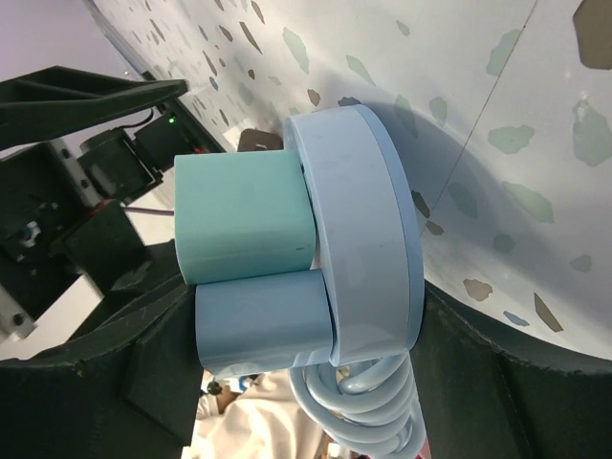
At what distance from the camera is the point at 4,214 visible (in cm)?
18.3

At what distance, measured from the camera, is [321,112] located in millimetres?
126

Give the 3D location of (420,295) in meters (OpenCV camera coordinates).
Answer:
(0.031, 0.017, 0.110)

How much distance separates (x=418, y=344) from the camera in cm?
12.4

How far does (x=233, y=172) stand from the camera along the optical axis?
0.118 metres

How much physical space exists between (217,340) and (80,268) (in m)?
0.148

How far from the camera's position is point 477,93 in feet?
0.324

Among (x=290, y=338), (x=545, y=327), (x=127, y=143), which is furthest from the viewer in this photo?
(x=127, y=143)

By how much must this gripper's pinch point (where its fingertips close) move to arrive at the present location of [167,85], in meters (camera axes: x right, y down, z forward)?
(-0.069, -0.090, 0.030)

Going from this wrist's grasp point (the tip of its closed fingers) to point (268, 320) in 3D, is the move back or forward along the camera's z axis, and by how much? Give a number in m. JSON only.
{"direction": "back", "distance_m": 0.038}

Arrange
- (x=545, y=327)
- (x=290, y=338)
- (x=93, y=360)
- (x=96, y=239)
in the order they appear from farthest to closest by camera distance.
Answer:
(x=96, y=239), (x=545, y=327), (x=290, y=338), (x=93, y=360)

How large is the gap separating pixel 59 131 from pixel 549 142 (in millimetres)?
186

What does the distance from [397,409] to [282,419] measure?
118.0cm

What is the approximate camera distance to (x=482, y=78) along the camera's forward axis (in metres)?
0.094

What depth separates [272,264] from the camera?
116 mm

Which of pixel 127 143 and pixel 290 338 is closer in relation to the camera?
pixel 290 338

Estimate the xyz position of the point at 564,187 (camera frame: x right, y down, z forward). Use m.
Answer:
(0.064, -0.012, 0.095)

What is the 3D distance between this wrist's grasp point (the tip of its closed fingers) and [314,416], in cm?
6.5

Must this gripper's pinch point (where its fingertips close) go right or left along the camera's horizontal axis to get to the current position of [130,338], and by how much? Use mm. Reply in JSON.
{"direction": "left", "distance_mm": 38}

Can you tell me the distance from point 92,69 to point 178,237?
28.29 inches

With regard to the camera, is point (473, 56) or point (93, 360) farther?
point (473, 56)

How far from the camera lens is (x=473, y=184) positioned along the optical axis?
12.3cm

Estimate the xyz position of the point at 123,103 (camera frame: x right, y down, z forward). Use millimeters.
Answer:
(-88, -61, 173)

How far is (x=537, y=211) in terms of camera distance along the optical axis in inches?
4.24

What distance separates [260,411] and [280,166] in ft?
4.156

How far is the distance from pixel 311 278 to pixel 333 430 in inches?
3.47

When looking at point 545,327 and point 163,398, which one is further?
point 545,327
